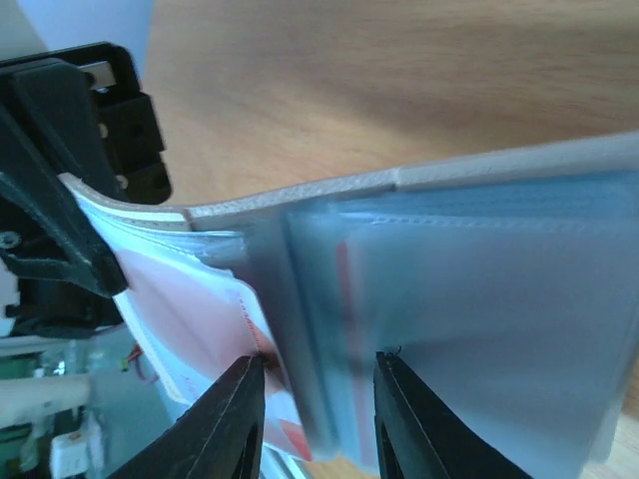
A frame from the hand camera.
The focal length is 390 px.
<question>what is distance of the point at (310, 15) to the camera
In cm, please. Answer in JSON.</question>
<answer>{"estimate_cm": 27.7}</answer>
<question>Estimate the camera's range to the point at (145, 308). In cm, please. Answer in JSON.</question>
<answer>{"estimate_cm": 10.6}</answer>
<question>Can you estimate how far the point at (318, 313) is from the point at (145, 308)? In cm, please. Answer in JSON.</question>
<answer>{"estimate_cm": 4.7}</answer>
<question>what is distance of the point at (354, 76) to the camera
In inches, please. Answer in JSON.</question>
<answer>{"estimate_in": 9.4}</answer>
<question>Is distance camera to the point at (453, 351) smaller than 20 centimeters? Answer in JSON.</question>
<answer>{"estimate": true}</answer>
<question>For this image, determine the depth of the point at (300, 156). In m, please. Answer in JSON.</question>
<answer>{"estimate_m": 0.280}</answer>
